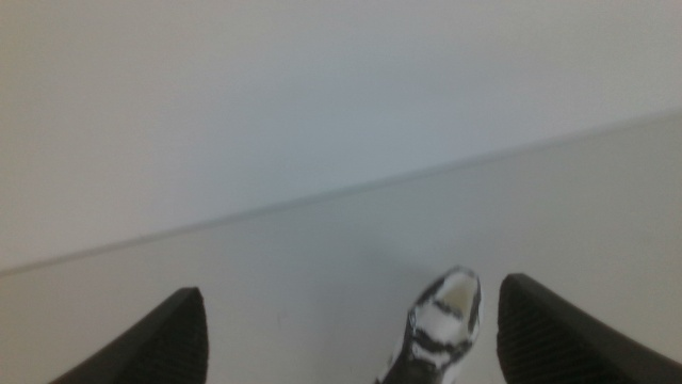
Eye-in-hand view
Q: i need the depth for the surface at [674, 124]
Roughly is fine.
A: Around 0.61 metres.
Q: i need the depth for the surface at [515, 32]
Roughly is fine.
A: Around 0.45 metres.
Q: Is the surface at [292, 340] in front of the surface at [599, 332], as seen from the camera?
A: Nope.
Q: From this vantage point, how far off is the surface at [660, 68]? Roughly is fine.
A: Around 0.54 metres.
